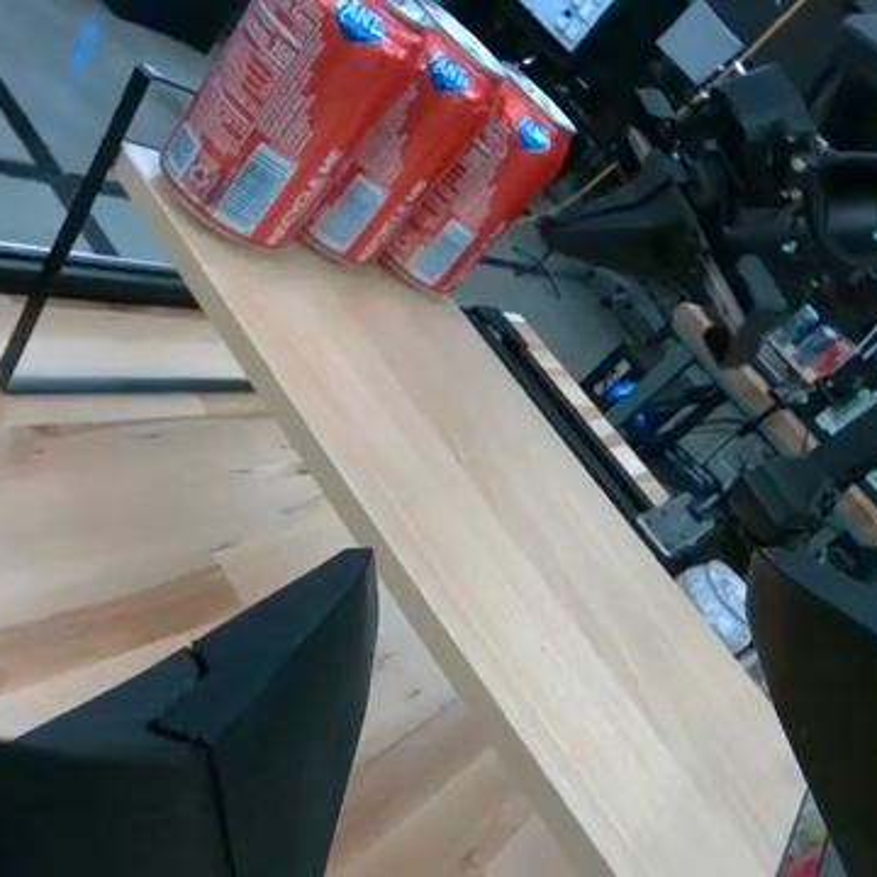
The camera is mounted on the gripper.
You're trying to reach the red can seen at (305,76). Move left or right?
Left.
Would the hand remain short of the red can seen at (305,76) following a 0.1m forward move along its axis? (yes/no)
Yes.
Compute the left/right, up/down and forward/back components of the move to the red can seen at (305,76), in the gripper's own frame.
Left: 0.078m; up: 0.084m; forward: 0.222m.
